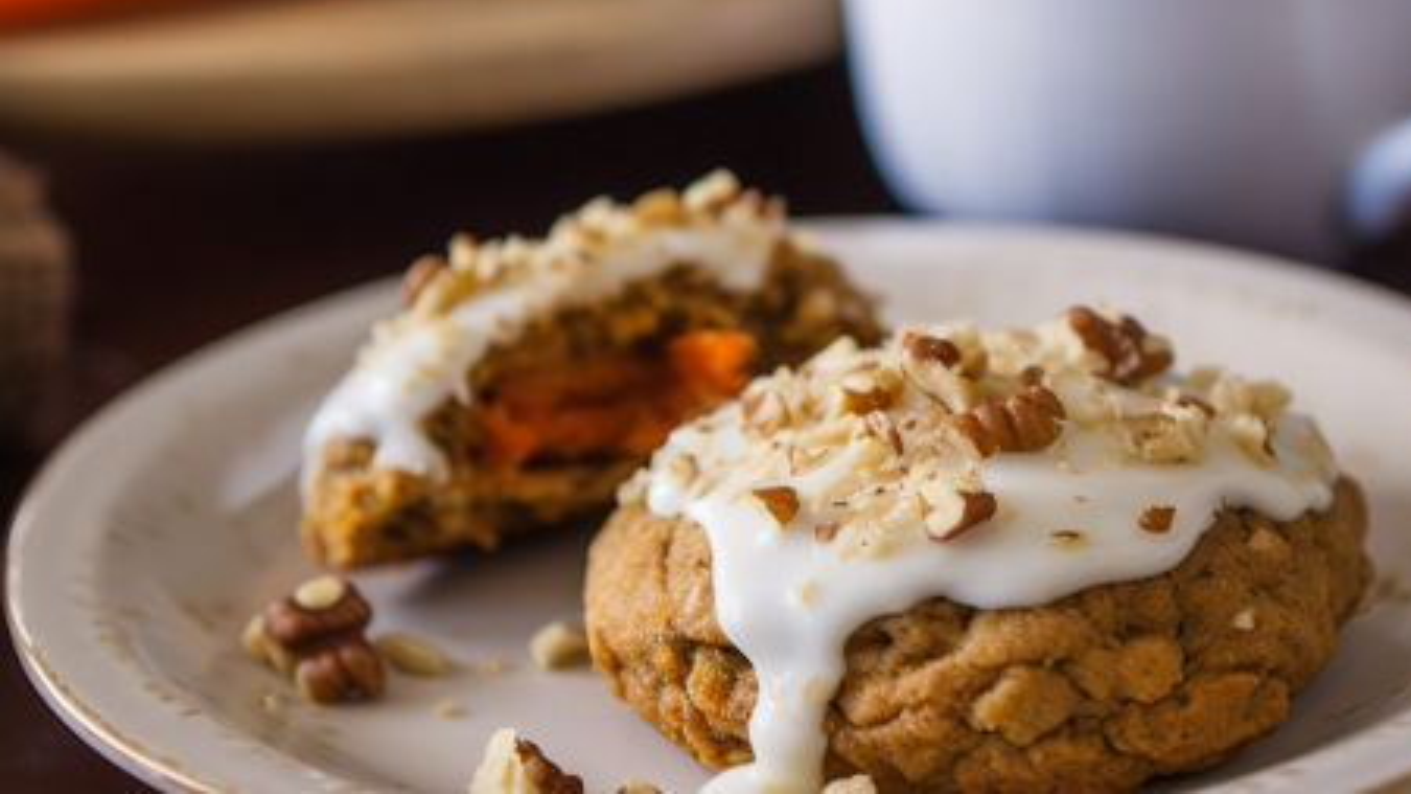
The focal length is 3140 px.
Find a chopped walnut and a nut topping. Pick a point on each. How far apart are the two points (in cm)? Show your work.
Chopped walnut: at (324, 641), depth: about 30.6 cm
Nut topping: at (1120, 343), depth: about 30.2 cm
Offset in the image plane: about 8.3 cm
Depth offset = 30.6 - 30.2 = 0.4 cm
Straight-line distance = sqrt(offset in the image plane^2 + depth offset^2) = sqrt(8.3^2 + 0.4^2) = 8.3 cm
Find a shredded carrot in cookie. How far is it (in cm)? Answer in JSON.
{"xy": [609, 400], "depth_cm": 33.2}
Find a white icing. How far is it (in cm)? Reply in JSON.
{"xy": [515, 305], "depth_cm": 32.5}
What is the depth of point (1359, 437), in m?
0.332
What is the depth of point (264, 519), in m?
0.334
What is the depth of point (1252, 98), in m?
0.384
